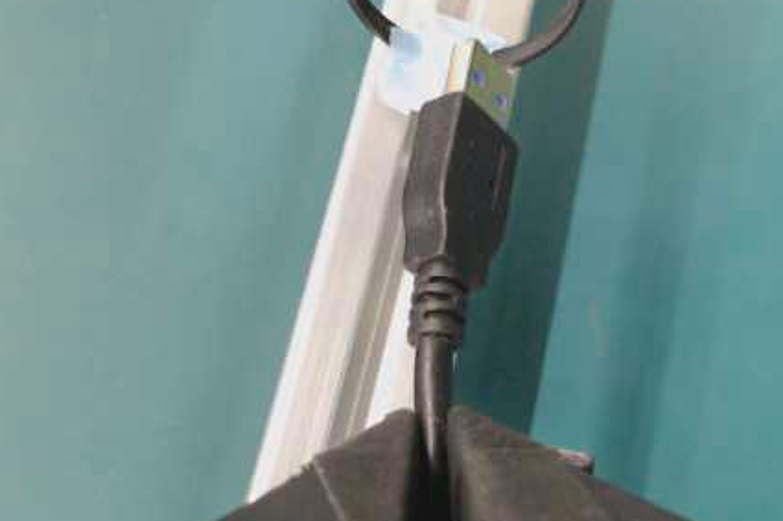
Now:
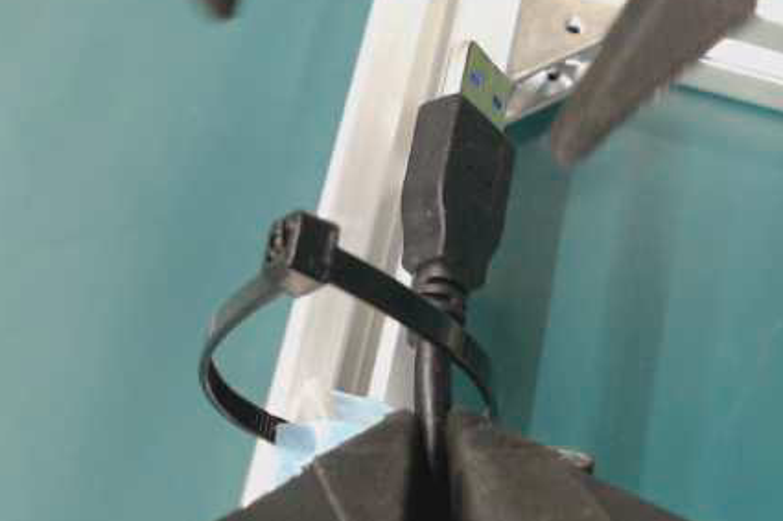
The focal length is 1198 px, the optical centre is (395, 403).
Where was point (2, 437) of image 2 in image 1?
[141, 77]
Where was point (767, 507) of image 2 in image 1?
out of view
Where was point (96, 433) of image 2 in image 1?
[221, 78]
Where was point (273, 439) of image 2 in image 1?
[388, 38]
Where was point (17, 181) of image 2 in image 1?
out of view
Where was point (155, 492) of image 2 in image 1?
[273, 127]
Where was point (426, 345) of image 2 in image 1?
moved
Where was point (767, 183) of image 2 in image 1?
out of view
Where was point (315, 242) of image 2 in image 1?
moved
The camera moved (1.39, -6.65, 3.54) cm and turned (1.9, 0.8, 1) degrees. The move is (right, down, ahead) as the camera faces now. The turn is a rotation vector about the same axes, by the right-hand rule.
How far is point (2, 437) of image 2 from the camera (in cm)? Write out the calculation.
In image 1: (141, 77)
Lens distortion: small
Corrected for the turn = (141, 77) rotated by (-1.9, -0.8, -1) degrees = (120, 123)
Disparity in y = 123 - 437 = -314 px
Pixels from centre = 123 - 403 = -280 px
Depth = (focal length * move down - pixels from centre * move ahead) / disparity = (1198 * (-6.65) - (-280) * 3.54) / (-314) = (-7966.7 - (-991.2)) / (-314) = -6975.5 / (-314) = 22.2 cm
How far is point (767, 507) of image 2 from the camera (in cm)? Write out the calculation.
In image 1: out of view, so can't triangulate
Estimated depth ~ 23.8 cm
